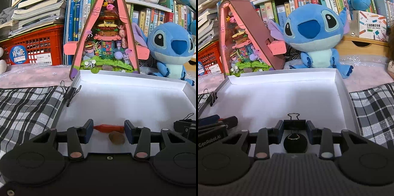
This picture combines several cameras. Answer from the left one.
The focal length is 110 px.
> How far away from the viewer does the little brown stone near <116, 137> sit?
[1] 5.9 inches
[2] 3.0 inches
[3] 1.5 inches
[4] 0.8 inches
1
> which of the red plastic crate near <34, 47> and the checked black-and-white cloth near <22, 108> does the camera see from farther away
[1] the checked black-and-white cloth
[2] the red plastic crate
2
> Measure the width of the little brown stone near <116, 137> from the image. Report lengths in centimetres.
2.2 centimetres
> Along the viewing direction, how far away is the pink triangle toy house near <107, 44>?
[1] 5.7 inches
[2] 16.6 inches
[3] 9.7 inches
3
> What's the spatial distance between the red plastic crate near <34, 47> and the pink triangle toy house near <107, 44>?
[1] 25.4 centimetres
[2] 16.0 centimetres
1
